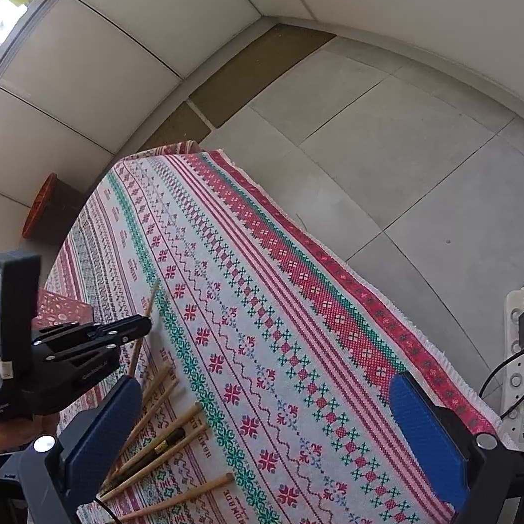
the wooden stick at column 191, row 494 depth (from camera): 21.1 cm
